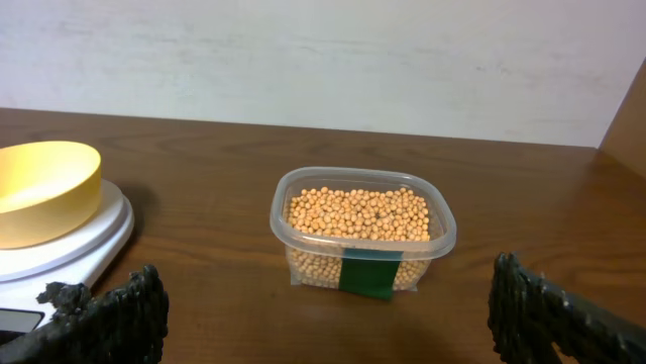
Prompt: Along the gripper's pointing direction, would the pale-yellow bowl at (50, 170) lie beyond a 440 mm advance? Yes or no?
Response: No.

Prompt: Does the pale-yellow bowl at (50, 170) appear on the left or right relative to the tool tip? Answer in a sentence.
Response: To reach the pale-yellow bowl at (50, 170), the hand has to go left.

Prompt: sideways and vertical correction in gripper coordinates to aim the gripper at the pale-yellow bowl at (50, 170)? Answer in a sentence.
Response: The sideways and vertical offset from the gripper's axis to the pale-yellow bowl at (50, 170) is 0.275 m left and 0.057 m down.

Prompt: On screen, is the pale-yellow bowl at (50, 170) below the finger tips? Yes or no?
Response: No.

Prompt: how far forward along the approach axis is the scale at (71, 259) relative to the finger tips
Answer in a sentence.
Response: The forward offset of the scale at (71, 259) from the gripper's fingertips along the gripper's axis is 0.148 m.

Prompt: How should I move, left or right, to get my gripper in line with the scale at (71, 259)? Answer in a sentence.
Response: From the hand's current position, the scale at (71, 259) is to the left.

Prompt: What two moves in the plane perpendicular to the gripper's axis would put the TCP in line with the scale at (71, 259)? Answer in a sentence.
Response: The sideways and vertical offset from the gripper's axis to the scale at (71, 259) is 0.211 m left and 0.103 m down.

